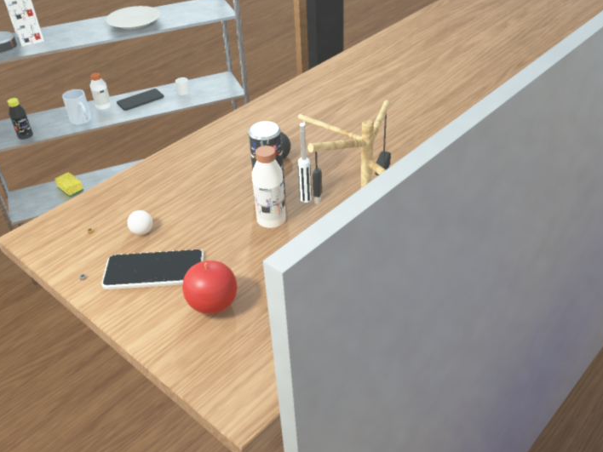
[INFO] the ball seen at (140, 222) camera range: 41.5 inches.
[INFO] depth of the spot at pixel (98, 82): 83.8 inches.
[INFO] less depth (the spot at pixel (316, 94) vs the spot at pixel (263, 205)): The spot at pixel (263, 205).
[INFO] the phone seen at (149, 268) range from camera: 39.6 inches.
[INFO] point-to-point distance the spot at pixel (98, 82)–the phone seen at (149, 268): 51.6 inches.
